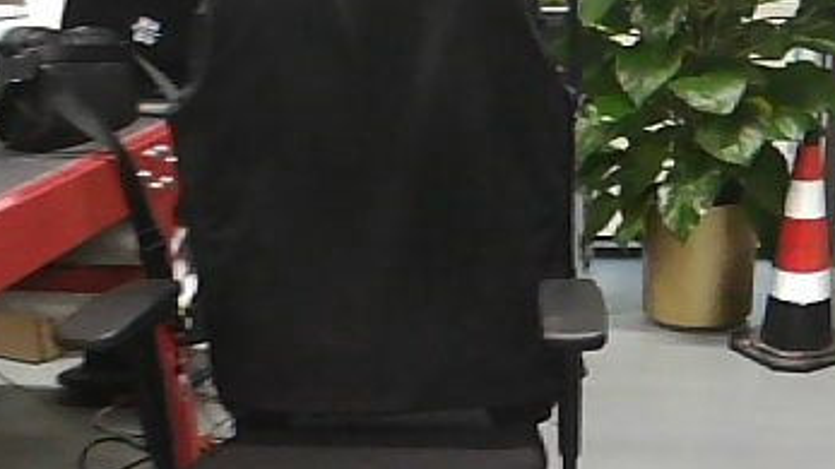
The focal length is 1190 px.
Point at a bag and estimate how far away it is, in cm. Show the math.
Location: (87, 66)
Endpoints: (65, 30), (70, 145)
Apparent size = sqrt((70 - 65)^2 + (145 - 30)^2) = 115 px
True size: about 17.2 cm
Depth = focal length * true size / apparent size = 1190 * 17.2 / 115 = 178.0 cm
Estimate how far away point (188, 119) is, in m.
1.60
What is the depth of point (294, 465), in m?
1.58
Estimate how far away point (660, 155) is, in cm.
281.8
